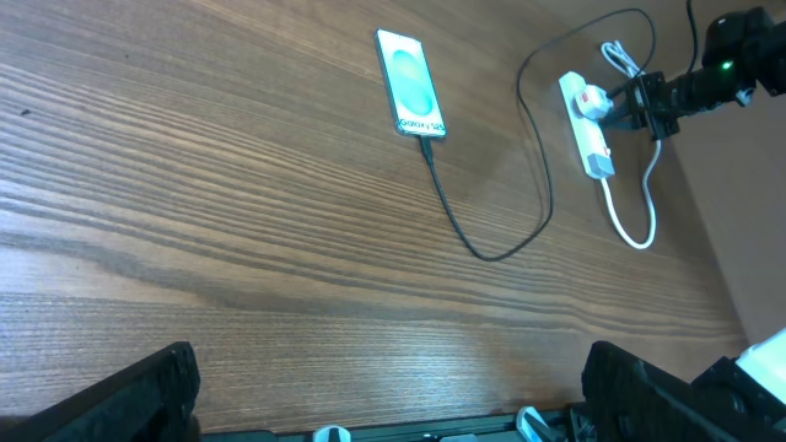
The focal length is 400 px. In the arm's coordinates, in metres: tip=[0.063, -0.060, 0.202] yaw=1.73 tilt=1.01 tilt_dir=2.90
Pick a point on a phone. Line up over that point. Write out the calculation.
Phone: at (405, 66)
Spot straight below the gripper: (216, 387)
Offset right in the image ≈ 0.148 m
Offset up in the image ≈ 0.366 m
Image right, in the arm's axes = (cos(yaw), sin(yaw)) = (cos(1.73), sin(1.73)) = (-0.159, 0.987)
Image up, in the arm's axes = (-sin(yaw), cos(yaw)) = (-0.987, -0.159)
Move = offset right · image right + offset up · image up = 0.148 · (-0.159, 0.987) + 0.366 · (-0.987, -0.159) = (-0.385, 0.088) m
Goal = tip + move = (0.063, -0.060) + (-0.385, 0.088) = (-0.322, 0.028) m
Length of the move = √((-0.385)² + 0.088²) = 0.395 m
Lined up already (within 0.02 m)? 0.395 ≥ 0.02, so no
